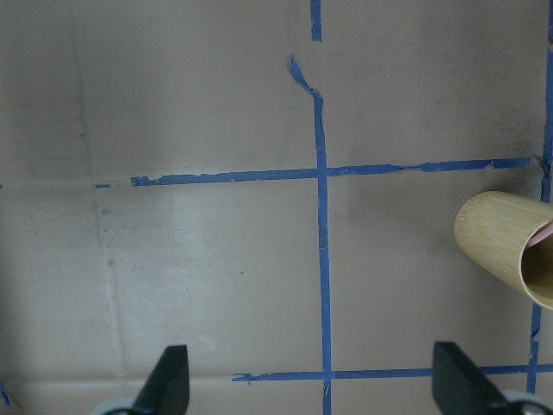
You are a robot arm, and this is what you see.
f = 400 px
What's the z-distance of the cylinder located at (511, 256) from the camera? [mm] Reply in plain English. In camera coordinates, the cylinder located at (511, 256) has a depth of 319 millimeters.
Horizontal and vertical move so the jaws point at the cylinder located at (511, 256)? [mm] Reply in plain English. Depth aside, aligning with the cylinder located at (511, 256) needs a move of 173 millimeters right and 5 millimeters up.
